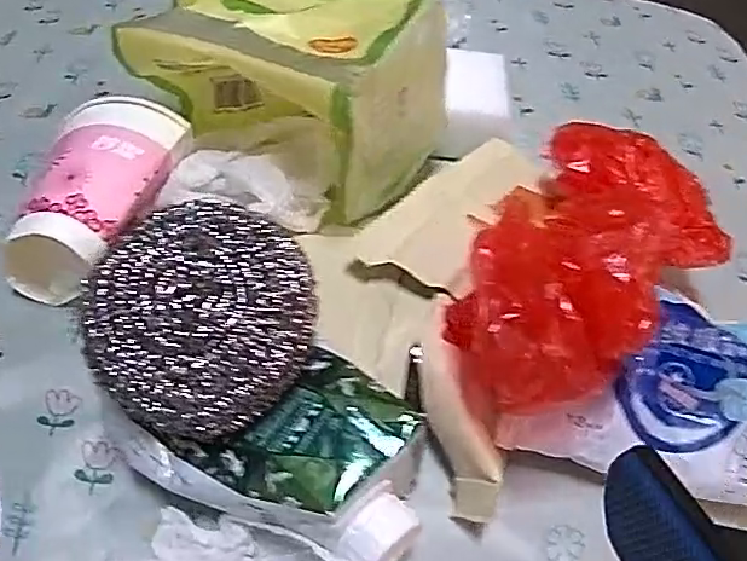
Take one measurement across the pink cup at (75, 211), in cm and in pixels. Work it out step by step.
Real span ≈ 10.6 cm
Endpoints: (23, 295), (146, 100)
Span in the image = √((146 − 23)² + (295 − 100)²) = 231 px
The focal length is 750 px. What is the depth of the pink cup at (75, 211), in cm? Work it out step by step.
Distance from the camera = focal length × real span ÷ span in the image = 750 × 10.6 ÷ 231 = 34.4 cm
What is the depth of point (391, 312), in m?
0.296
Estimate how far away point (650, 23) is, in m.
0.517
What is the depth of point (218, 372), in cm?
22.7
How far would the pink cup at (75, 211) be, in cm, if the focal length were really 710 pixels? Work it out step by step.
Distance from the camera = focal length × real span ÷ span in the image = 710 × 10.6 ÷ 231 = 32.6 cm
